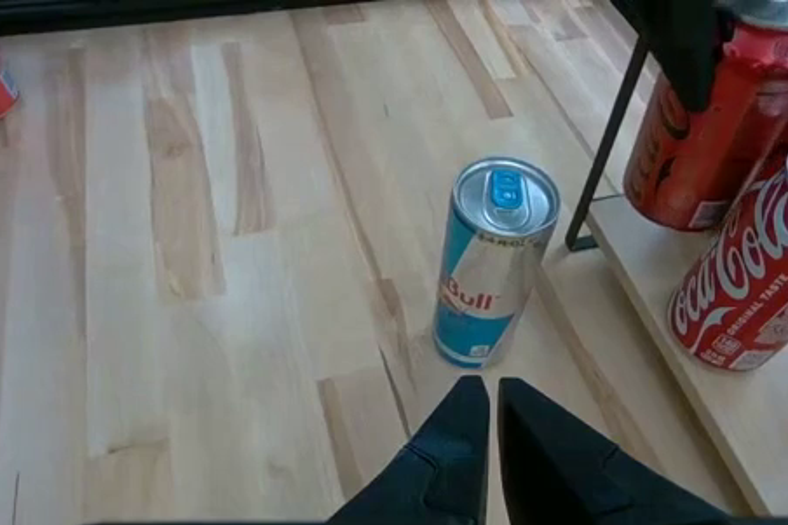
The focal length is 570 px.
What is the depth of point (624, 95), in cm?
32.5
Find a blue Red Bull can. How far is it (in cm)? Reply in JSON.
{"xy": [506, 192], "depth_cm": 27.0}
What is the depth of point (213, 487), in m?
0.311
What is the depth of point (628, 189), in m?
0.324
